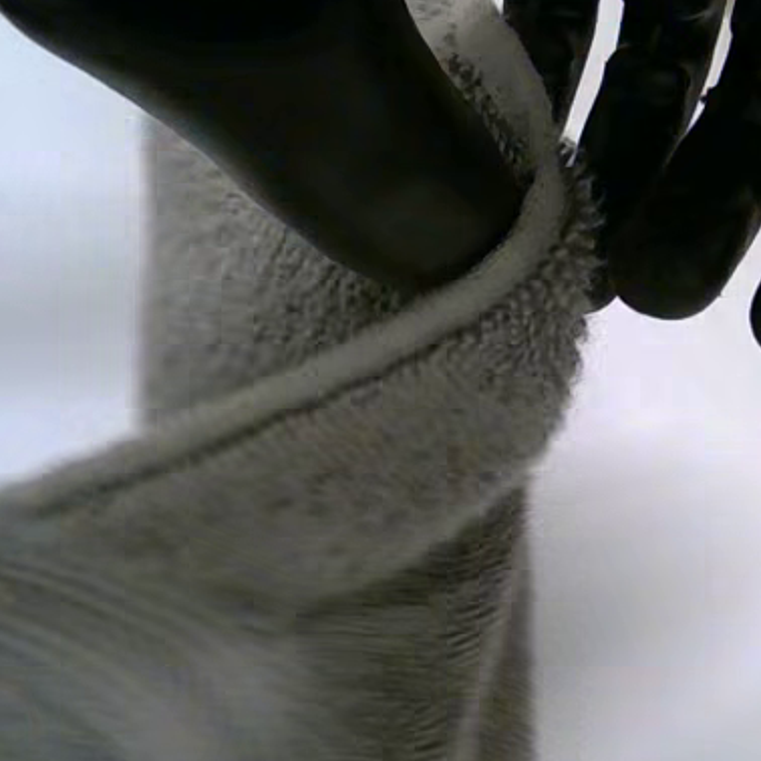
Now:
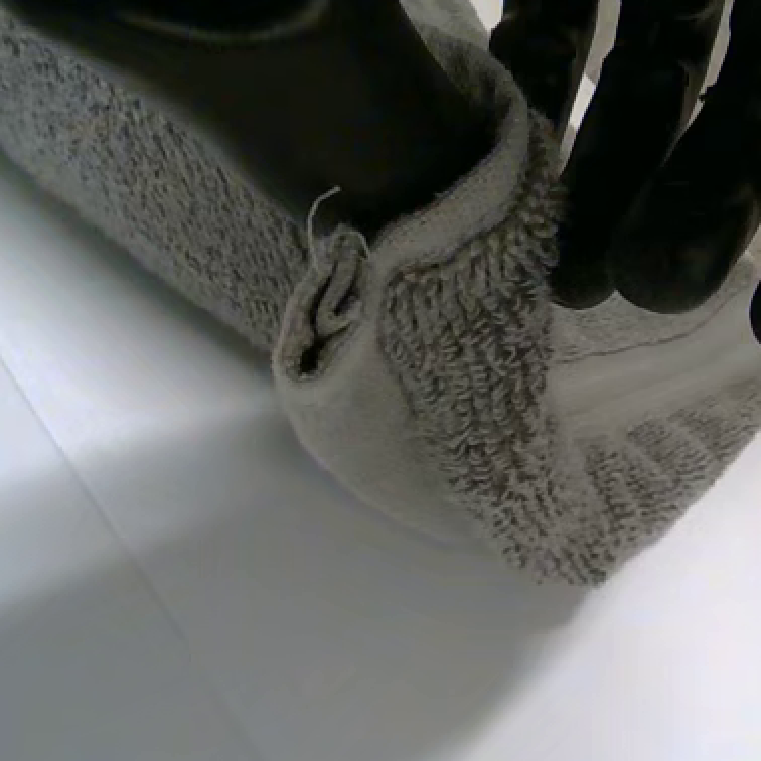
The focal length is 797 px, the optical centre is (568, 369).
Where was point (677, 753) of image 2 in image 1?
out of view
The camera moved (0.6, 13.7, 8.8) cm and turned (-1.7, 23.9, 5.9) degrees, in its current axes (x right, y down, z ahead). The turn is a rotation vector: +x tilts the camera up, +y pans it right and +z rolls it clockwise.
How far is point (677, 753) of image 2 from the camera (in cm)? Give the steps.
Same point in image 1: out of view, so can't triangulate
Depth by eye ≈ 20.3 cm
